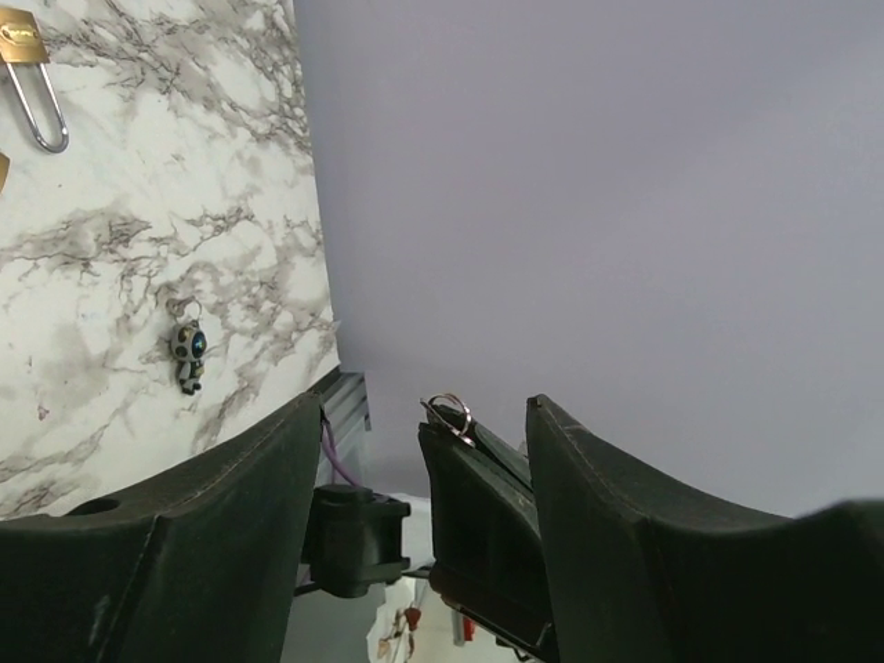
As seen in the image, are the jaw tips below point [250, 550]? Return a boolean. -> False.
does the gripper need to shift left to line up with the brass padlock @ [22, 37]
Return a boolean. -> true
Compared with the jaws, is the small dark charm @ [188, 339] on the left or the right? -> Should be left.
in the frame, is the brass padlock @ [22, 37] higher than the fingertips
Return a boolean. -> True.
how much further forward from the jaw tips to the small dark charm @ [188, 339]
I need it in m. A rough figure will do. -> 0.18 m more.
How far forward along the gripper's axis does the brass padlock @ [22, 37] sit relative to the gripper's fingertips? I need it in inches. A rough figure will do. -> It's 9 in.
